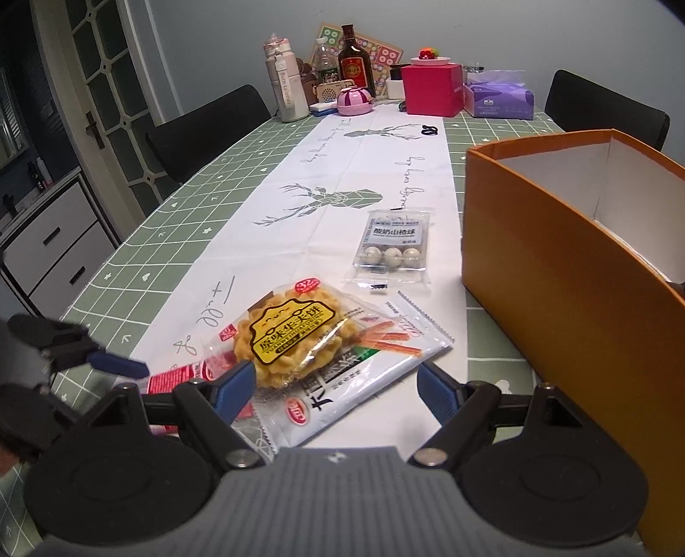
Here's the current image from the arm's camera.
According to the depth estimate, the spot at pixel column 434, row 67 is 54cm from the camera.
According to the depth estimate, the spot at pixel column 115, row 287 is 36cm from the camera.
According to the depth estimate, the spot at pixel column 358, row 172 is 44cm from the camera.
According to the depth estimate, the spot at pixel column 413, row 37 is 71cm from the camera.
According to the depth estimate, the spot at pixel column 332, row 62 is 81cm from the camera.
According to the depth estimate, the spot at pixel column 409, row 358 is 20cm from the camera.
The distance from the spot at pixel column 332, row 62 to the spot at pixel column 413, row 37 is 26cm.
